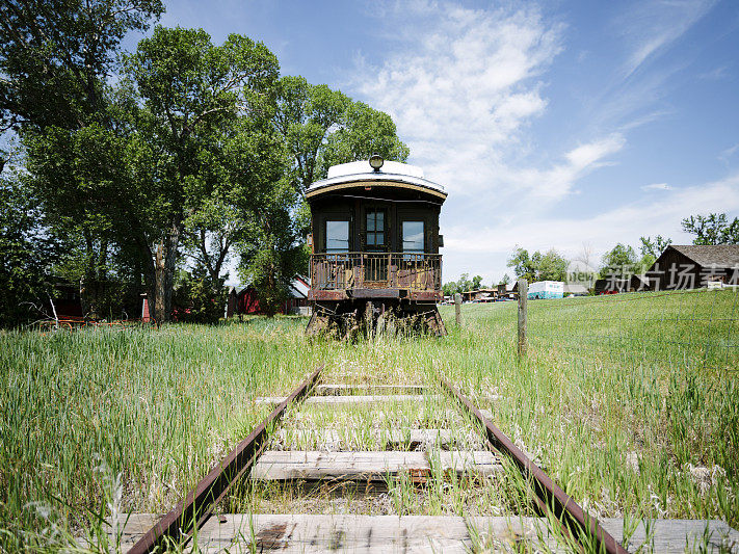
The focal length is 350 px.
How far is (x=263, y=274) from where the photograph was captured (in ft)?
71.6

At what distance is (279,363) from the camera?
546 centimetres

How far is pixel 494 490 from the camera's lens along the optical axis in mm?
2045

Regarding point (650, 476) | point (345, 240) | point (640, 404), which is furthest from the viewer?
point (345, 240)

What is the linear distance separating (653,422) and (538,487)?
1.76m

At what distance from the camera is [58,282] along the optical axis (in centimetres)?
2059

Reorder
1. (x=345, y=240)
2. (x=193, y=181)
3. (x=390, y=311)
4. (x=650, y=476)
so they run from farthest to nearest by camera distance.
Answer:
(x=193, y=181)
(x=345, y=240)
(x=390, y=311)
(x=650, y=476)

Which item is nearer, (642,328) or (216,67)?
(642,328)

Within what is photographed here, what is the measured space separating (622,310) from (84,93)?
2553 centimetres

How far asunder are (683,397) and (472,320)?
11.9 metres

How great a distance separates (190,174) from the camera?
1653 cm

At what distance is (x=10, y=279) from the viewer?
16.2m

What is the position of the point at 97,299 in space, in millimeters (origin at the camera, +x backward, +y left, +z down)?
(-18616, 14134, 1191)

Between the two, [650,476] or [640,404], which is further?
[640,404]

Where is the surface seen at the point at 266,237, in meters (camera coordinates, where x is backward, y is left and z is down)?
(-20.10, 5.85, -2.26)

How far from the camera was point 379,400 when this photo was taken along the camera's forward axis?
12.0 ft

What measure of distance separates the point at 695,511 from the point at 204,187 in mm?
17501

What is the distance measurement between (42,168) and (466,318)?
19376 millimetres

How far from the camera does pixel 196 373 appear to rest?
14.9 feet

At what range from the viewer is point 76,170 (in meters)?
14.3

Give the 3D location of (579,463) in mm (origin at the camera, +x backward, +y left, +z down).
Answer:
(-2197, -1358, 1201)

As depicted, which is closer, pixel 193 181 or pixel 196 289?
pixel 193 181

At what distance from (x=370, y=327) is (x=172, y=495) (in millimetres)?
5901
